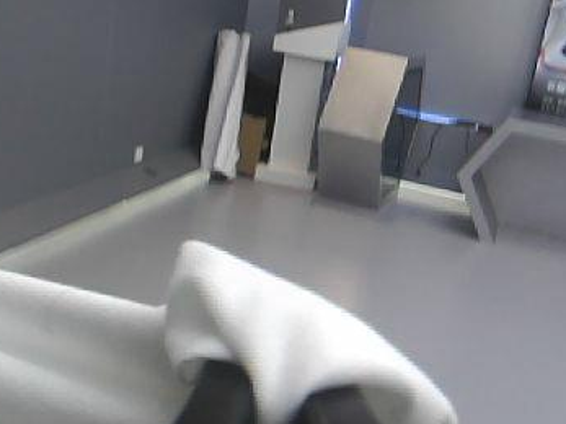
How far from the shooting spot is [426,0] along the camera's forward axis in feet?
17.224

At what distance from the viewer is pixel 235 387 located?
104 millimetres

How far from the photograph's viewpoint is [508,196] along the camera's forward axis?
5.024m

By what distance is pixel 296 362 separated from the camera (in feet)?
0.355

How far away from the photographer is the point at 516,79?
203.15 inches

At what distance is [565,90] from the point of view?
507.6cm
